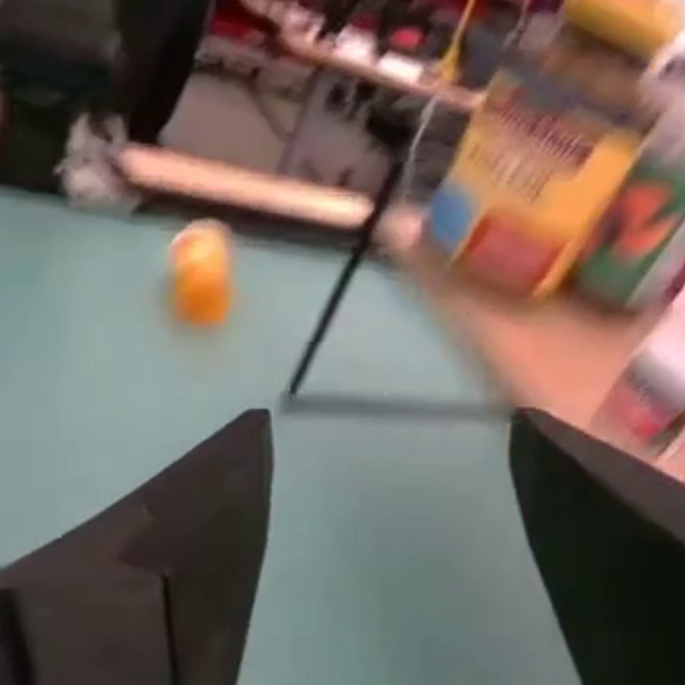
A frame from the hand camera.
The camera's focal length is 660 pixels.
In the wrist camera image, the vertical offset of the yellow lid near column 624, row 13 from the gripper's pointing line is 3.0 inches up.
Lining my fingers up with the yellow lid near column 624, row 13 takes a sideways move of 4.0 inches right.
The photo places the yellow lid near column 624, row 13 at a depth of 9.6 inches.
